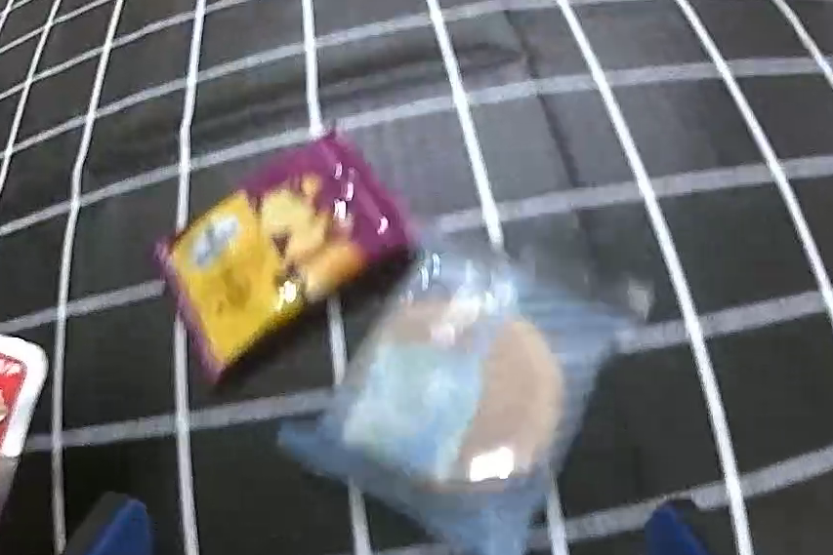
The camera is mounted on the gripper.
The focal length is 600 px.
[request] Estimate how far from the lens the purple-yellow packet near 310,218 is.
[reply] approx. 18 centimetres
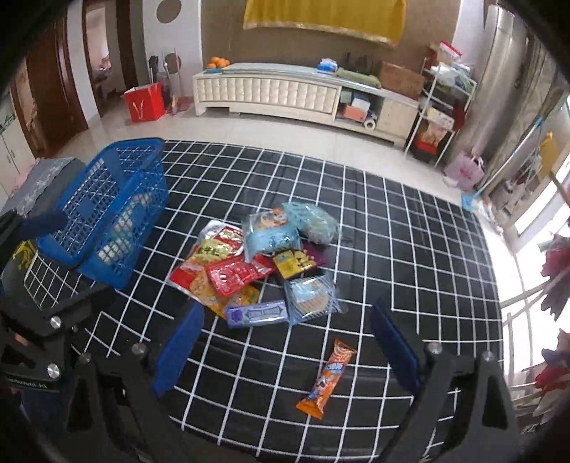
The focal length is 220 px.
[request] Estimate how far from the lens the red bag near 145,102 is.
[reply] approx. 134 centimetres
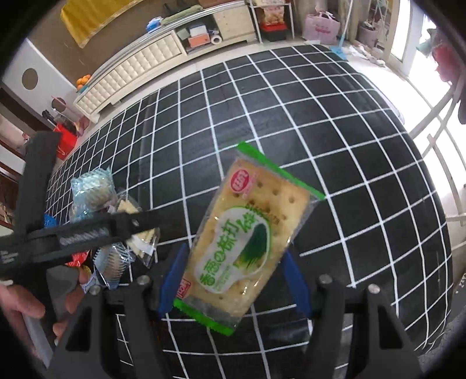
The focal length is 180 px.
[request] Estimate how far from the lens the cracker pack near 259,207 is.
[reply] approx. 11 centimetres
